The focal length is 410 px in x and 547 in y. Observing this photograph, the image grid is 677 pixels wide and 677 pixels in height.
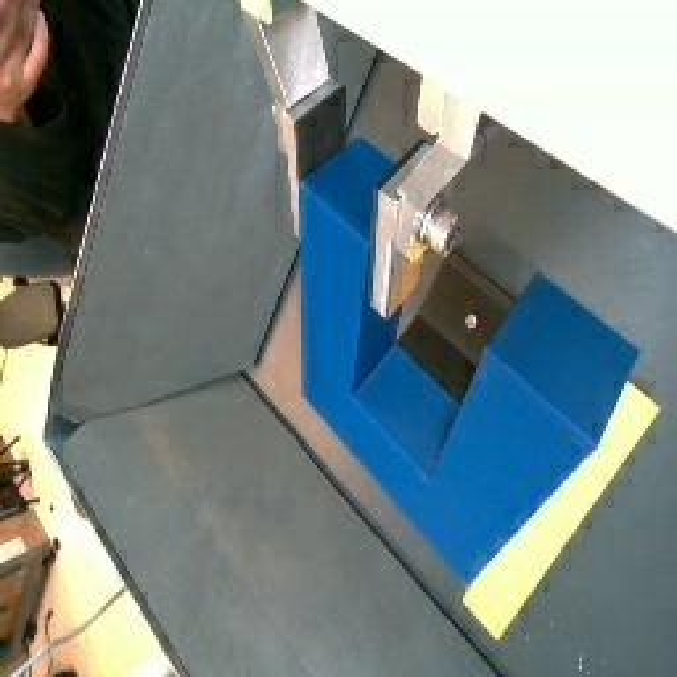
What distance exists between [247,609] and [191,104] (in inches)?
14.43

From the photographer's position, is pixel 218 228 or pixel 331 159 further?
pixel 218 228

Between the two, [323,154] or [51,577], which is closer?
[323,154]

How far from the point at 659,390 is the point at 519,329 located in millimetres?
308

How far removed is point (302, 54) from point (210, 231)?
0.342 meters

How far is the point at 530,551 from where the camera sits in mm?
346

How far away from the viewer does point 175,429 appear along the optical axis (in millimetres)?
492

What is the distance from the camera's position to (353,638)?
15.89 inches

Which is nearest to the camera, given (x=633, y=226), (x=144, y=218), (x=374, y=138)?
(x=633, y=226)

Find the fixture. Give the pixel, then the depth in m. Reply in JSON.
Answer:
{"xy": [466, 318], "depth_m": 0.385}

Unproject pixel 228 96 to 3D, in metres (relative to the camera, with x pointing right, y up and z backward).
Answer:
(-0.094, 0.167, -0.378)

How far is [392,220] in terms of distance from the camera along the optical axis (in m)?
0.112

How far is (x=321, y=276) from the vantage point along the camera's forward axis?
15.0 cm

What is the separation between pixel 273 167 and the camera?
17.15 inches

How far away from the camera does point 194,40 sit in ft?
1.118

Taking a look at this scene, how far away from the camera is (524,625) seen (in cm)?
38.5

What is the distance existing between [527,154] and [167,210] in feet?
1.115

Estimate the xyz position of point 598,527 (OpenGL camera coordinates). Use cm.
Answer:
(23.2, -12.3, -35.3)
